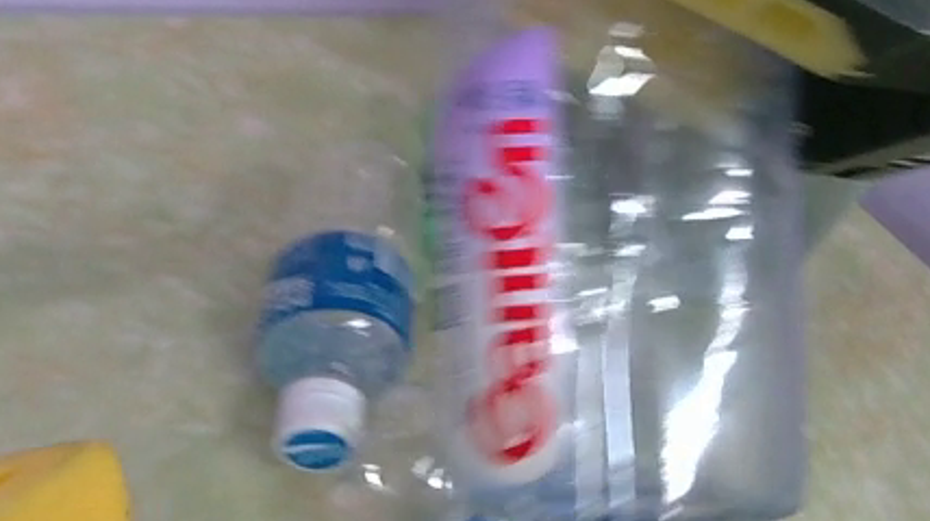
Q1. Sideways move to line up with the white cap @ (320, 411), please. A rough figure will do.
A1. 3 in left

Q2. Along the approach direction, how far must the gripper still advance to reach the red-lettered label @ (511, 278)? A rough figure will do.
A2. Roughly 1 in

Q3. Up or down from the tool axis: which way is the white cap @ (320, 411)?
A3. Down

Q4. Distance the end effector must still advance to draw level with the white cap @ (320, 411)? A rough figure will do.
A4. Roughly 6 in

